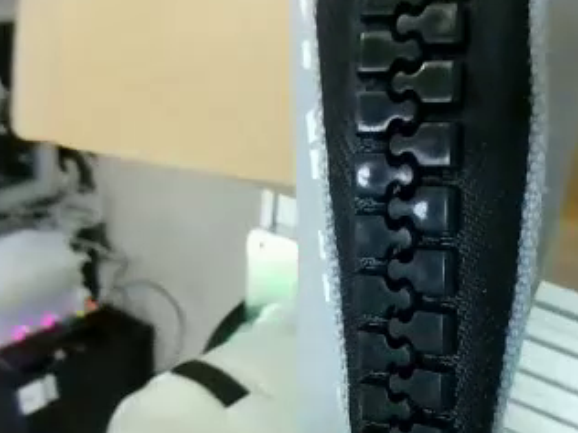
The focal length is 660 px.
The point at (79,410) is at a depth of 183 cm.
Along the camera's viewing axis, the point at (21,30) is 35 cm out.
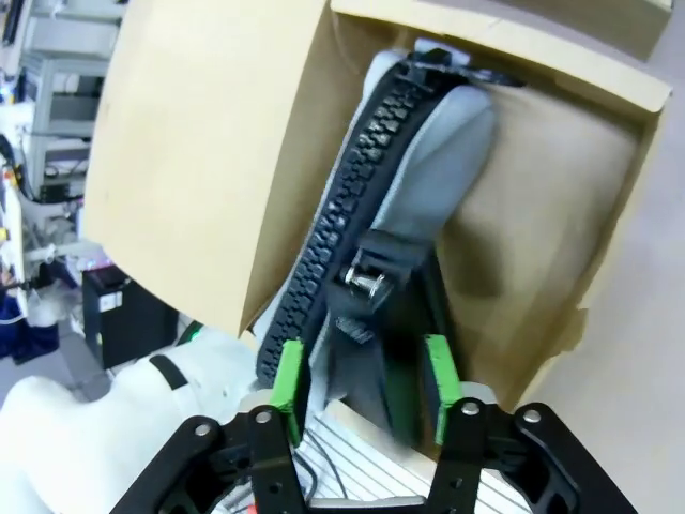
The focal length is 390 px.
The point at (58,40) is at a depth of 172 cm.
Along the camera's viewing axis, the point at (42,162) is 131 cm out.
